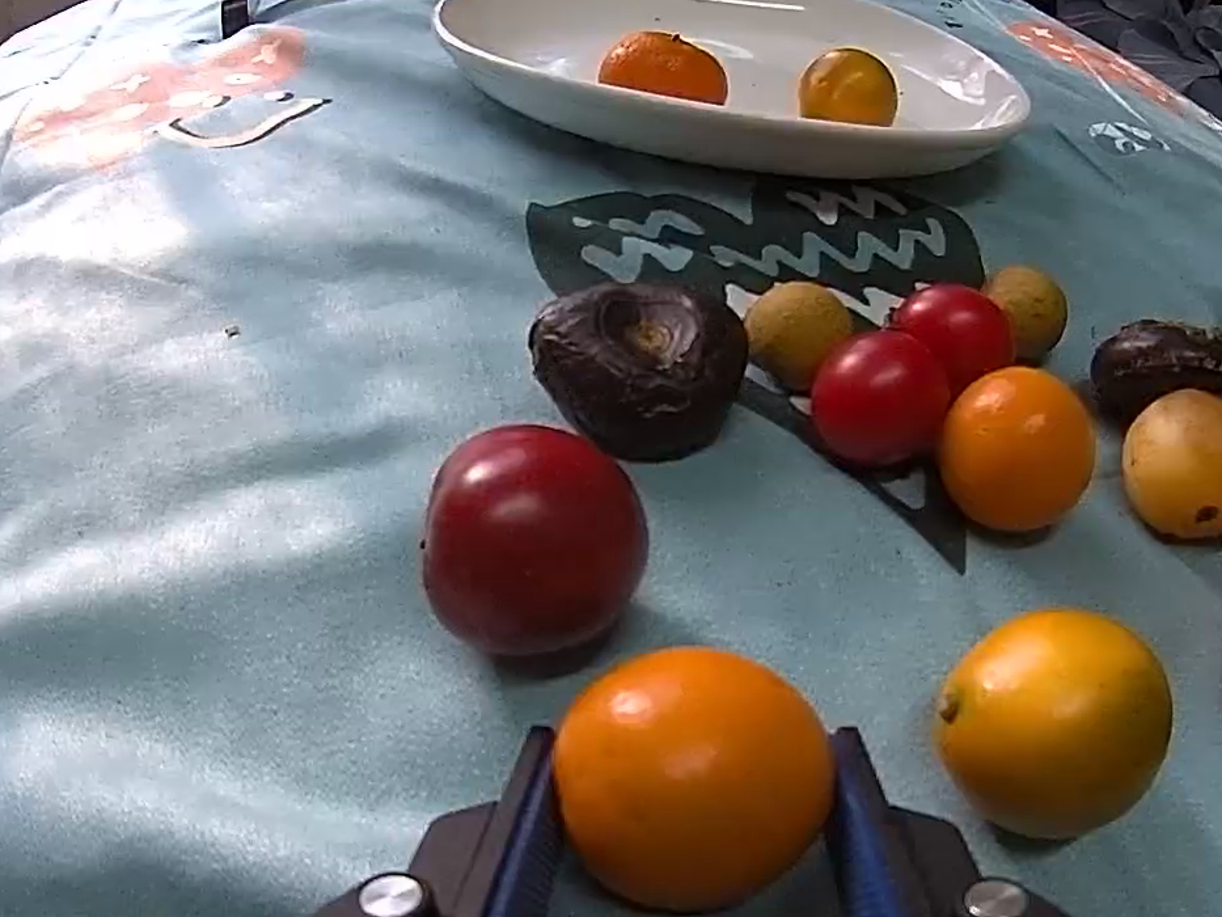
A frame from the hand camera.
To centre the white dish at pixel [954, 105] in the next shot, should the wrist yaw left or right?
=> right
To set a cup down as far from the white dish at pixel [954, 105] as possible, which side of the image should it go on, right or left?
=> left
